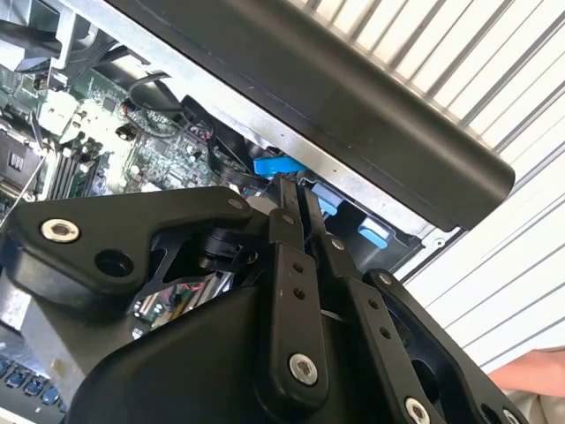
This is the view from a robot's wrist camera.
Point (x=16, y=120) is 0.000 m above the work surface.
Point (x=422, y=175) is 0.158 m above the work surface.
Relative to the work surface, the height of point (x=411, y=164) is 0.157 m.
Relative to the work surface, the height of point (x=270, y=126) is 0.156 m.
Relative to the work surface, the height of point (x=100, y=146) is 0.000 m.
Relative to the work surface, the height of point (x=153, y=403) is 0.275 m.
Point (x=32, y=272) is 0.261 m above the work surface.
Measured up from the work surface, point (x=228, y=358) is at 0.261 m.
